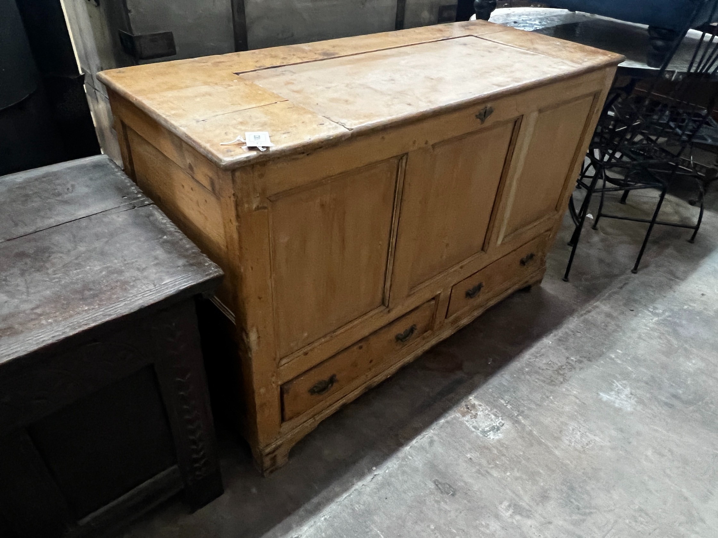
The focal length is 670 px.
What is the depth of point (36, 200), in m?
1.552
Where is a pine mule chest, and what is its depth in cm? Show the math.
Location: (361, 193)
Edge pixels: (210, 257), (620, 60)
Size in the image = √((620 − 210)² + (257 − 60)²) = 455 px
Physical size ≈ 116.2 cm
Distance = focal length × physical size ÷ size in the image = 670 × 116.2 ÷ 455 = 171.1 cm
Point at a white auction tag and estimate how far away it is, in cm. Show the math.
Location: (253, 141)
Edge pixels: (220, 142), (270, 140)
Size in the image = √((270 − 220)² + (142 − 140)²) = 50 px
Physical size ≈ 10.1 cm
Distance = focal length × physical size ÷ size in the image = 670 × 10.1 ÷ 50 = 135.3 cm
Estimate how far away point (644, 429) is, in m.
2.036
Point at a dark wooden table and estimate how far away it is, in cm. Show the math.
Location: (599, 36)
Edge pixels: (495, 10), (690, 60)
Size in the image = √((690 − 495)² + (60 − 10)²) = 201 px
Physical size ≈ 84.2 cm
Distance = focal length × physical size ÷ size in the image = 670 × 84.2 ÷ 201 = 280.7 cm
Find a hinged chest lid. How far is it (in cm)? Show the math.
Location: (342, 85)
Edge pixels: (120, 96), (619, 57)
Size in the image = √((619 − 120)² + (96 − 57)²) = 501 px
Physical size ≈ 124.7 cm
Distance = focal length × physical size ÷ size in the image = 670 × 124.7 ÷ 501 = 166.8 cm
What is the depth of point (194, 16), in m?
1.818
